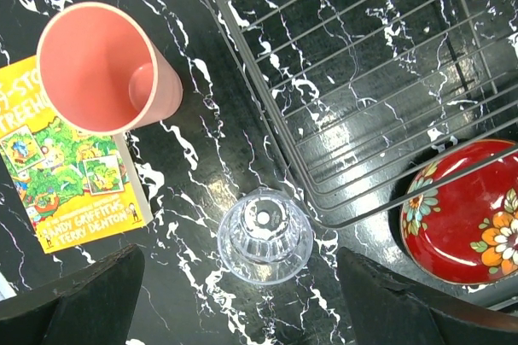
(1) If I tell the robot to shift its gripper rightward in the camera frame, will that help it reach the pink plastic cup?
Solution: no
(2) Would moving the gripper right in the camera's view bring it closer to the orange-green booklet?
Solution: no
(3) Coming at the orange-green booklet from the side nearest the gripper: is that from the right or left in the image?
Solution: right
(4) Suppose the image is mirrored so that its top and bottom trade places. Is the pink plastic cup then on the left or right side?
Solution: left
(5) In a list sorted by decreasing x-coordinate, would an object exactly at the image centre come before or after the dish rack at (369, 89)?
Solution: after
